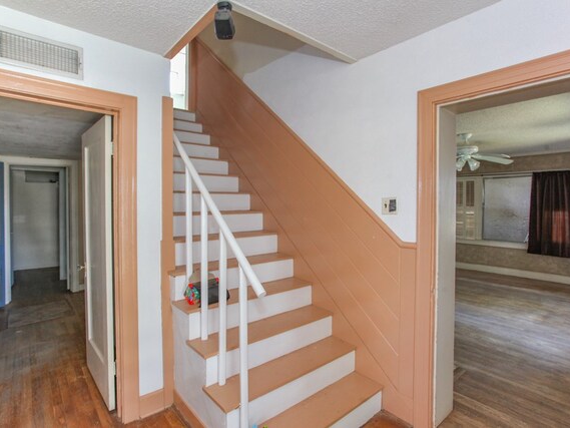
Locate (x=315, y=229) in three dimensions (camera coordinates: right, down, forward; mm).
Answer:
(243, 122, 2428)

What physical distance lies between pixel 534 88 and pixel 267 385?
6.81ft

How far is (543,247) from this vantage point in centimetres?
560

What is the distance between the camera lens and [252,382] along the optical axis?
174 centimetres

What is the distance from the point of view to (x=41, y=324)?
3462 millimetres

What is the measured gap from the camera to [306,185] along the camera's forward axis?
2.50m

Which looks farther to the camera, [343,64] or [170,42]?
[343,64]

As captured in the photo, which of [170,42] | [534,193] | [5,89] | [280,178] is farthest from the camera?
[534,193]

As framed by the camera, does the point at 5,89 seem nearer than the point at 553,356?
Yes

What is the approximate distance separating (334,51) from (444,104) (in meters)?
0.77

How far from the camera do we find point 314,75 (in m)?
2.44

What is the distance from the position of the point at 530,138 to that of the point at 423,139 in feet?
13.1

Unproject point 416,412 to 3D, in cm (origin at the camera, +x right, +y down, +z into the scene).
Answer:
(80, 121, 184)

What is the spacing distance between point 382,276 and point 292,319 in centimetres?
73

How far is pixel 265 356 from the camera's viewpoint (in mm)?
1954

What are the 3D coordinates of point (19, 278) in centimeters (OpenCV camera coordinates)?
(-491, 119, 553)

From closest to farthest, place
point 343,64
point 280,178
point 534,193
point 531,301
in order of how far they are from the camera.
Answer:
point 343,64 → point 280,178 → point 531,301 → point 534,193

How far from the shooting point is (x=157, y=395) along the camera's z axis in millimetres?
2018

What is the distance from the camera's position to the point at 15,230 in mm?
6123

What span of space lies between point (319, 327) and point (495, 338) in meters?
2.25

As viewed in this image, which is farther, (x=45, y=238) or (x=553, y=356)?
(x=45, y=238)

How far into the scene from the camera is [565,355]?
2.84 meters

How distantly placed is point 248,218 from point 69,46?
5.90 feet
